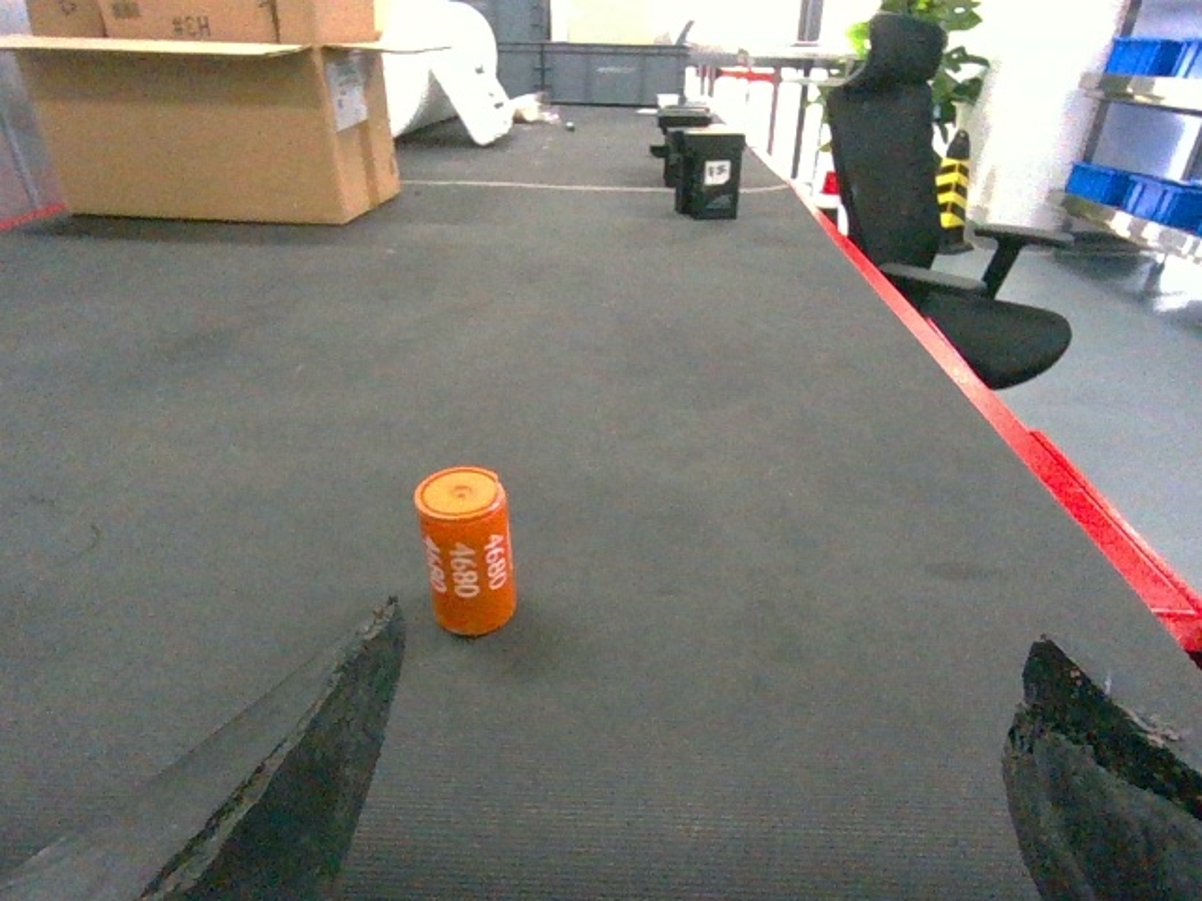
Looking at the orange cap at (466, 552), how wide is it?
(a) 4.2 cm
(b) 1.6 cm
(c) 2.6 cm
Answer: (a) 4.2 cm
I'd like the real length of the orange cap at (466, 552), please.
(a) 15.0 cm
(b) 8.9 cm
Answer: (b) 8.9 cm
